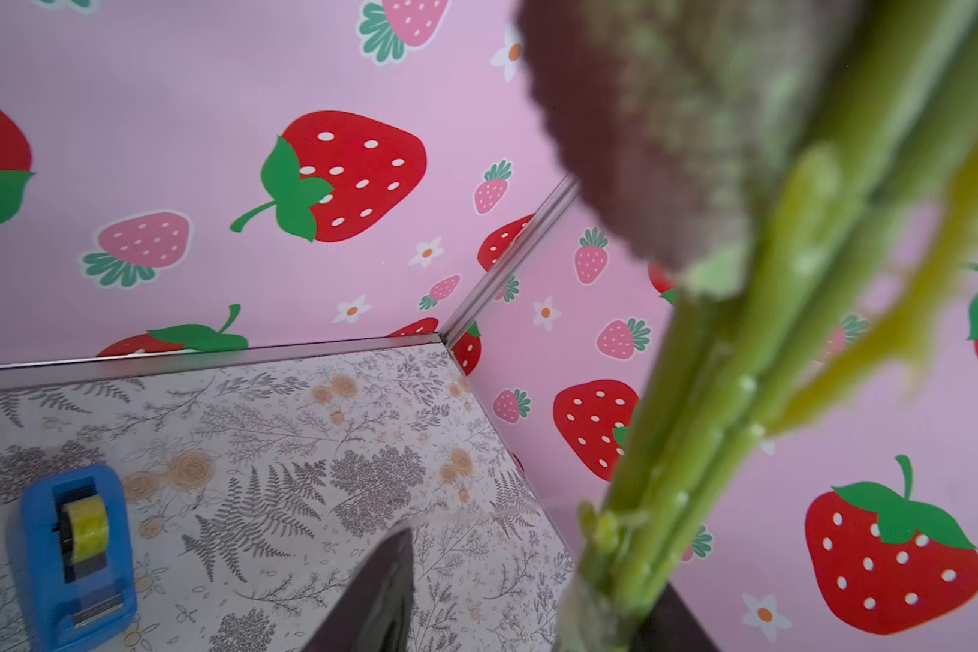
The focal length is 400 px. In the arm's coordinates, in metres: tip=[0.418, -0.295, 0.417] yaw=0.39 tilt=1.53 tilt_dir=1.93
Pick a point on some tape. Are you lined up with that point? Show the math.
Tape: at (90, 525)
Where the gripper would land if lowered straight down: below the image
Offset right in the image ≈ -0.138 m
Offset up in the image ≈ 0.129 m
Image right, in the arm's axes = (cos(yaw), sin(yaw)) = (cos(0.39), sin(0.39)) = (0.925, 0.380)
Image up, in the arm's axes = (-sin(yaw), cos(yaw)) = (-0.380, 0.925)
Move = offset right × image right + offset up × image up = -0.138 × (0.925, 0.380) + 0.129 × (-0.380, 0.925) = (-0.177, 0.067) m
New position = tip + move = (0.418, -0.295) + (-0.177, 0.067) = (0.241, -0.228) m
Distance to move = √((-0.177)² + 0.067²) = 0.189 m
Lined up (within 0.02 m)? 0.189 ≥ 0.02, so no
